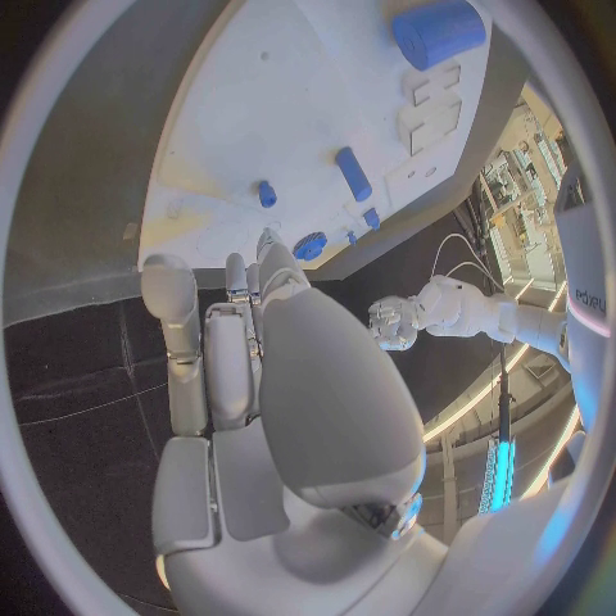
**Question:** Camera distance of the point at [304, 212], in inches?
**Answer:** Approximately 8.2 in.

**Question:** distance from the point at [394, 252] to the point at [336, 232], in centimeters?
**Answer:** Approximately 51.4 cm.

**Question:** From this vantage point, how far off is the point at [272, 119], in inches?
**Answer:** Approximately 3.5 in.

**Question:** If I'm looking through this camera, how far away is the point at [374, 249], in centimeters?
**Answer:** Approximately 56.1 cm.

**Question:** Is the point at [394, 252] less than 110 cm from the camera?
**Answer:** Yes.

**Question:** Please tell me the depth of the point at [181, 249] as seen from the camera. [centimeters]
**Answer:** Approximately 15.8 cm.

